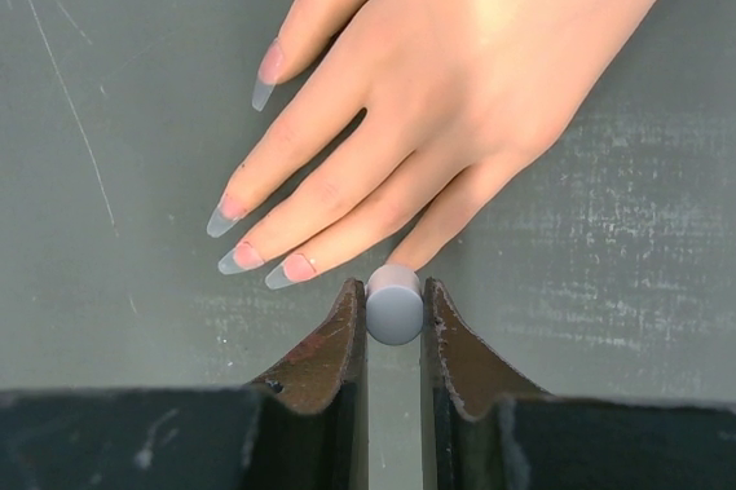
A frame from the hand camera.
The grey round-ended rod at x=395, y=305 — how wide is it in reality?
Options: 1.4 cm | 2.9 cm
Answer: 1.4 cm
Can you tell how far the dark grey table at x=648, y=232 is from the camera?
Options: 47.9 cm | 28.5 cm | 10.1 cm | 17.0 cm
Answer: 17.0 cm
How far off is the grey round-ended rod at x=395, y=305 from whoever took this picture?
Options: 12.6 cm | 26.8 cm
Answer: 12.6 cm
